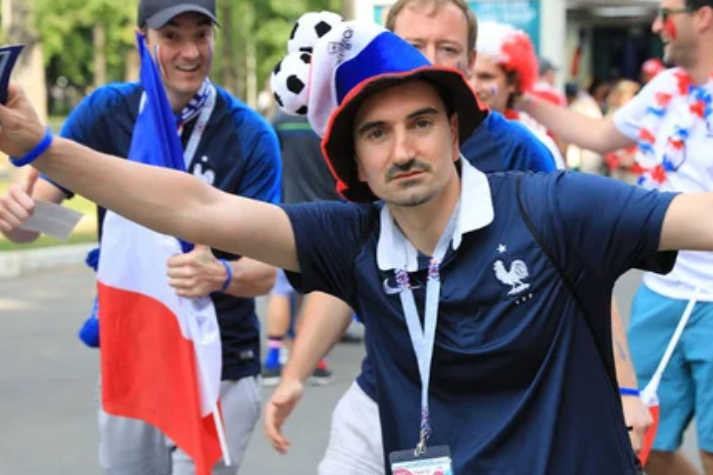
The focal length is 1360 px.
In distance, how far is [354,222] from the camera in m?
2.89

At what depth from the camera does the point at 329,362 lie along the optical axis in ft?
30.0

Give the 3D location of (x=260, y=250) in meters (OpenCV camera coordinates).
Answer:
(-0.20, 0.03, 2.82)

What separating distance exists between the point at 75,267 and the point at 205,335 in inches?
387

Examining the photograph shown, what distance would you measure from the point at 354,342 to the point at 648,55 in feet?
46.3

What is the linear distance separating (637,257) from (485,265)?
0.30m

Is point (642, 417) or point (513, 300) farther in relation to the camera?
point (642, 417)

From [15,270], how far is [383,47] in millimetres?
10800

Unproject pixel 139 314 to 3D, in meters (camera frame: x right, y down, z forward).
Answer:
(-0.67, 0.24, 4.23)

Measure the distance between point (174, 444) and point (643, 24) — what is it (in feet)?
63.2

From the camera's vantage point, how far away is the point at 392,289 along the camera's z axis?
279 cm

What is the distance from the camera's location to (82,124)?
427 centimetres

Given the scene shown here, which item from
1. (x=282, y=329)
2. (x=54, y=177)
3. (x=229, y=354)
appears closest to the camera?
(x=54, y=177)

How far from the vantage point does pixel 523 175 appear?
2.84 m

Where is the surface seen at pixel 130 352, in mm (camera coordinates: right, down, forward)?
(-698, 355, 4237)

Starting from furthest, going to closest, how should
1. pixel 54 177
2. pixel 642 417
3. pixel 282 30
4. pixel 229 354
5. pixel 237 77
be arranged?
pixel 237 77, pixel 282 30, pixel 229 354, pixel 642 417, pixel 54 177

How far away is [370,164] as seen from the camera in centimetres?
276

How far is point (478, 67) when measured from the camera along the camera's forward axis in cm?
456

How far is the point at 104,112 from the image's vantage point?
428 cm

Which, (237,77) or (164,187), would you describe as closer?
(164,187)

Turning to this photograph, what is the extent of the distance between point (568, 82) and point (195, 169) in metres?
16.1

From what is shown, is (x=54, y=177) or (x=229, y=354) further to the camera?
(x=229, y=354)

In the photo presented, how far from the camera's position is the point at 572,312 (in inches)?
107
